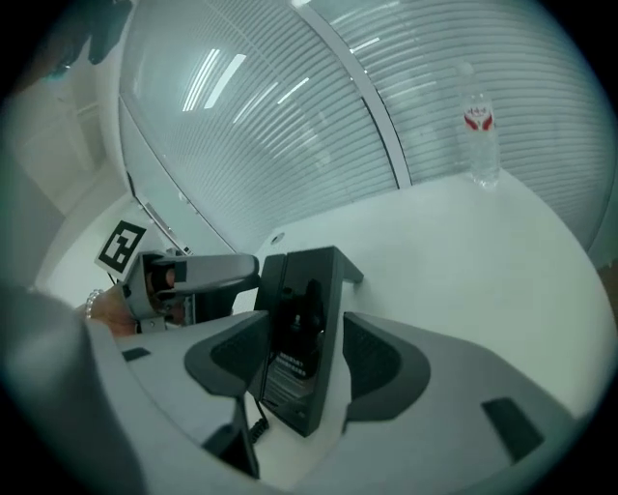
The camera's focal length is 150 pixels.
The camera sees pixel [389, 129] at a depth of 0.261 meters.
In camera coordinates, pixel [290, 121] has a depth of 0.359 meters.
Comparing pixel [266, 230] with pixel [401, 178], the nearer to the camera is pixel [401, 178].
